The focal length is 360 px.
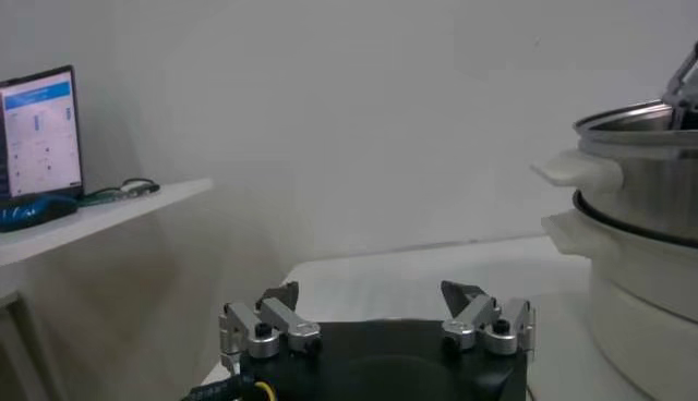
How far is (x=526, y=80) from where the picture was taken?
583 millimetres

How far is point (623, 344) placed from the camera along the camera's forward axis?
29.8cm

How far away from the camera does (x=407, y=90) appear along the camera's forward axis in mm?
623

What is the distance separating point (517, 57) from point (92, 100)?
83.8cm

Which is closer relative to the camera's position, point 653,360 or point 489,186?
point 653,360

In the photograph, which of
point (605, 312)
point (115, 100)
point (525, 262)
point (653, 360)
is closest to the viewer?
point (653, 360)

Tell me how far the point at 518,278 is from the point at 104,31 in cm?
88.5

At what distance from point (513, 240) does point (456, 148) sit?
0.19 meters

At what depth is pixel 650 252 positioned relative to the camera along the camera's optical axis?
0.25 m

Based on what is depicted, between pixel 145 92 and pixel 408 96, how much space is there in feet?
1.74

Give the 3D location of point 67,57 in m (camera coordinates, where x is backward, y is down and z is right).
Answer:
(-0.738, -0.305, -0.594)

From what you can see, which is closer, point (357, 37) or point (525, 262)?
point (525, 262)

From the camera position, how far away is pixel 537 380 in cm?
33.3

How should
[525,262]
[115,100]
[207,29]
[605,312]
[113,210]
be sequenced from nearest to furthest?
[605,312] < [113,210] < [525,262] < [207,29] < [115,100]

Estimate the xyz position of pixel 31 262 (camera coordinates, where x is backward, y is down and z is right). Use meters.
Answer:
(-0.903, 0.148, -0.819)

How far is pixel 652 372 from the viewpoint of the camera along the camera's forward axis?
0.27m

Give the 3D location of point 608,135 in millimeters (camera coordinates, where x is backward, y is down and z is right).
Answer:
(-264, -51, 190)

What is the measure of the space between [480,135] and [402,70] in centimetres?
17.5

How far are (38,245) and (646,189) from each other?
0.53 m

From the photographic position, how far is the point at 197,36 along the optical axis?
67.2 cm

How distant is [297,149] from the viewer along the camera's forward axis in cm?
69.0

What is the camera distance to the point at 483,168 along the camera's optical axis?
632 mm

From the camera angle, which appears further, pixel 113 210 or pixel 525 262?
pixel 525 262
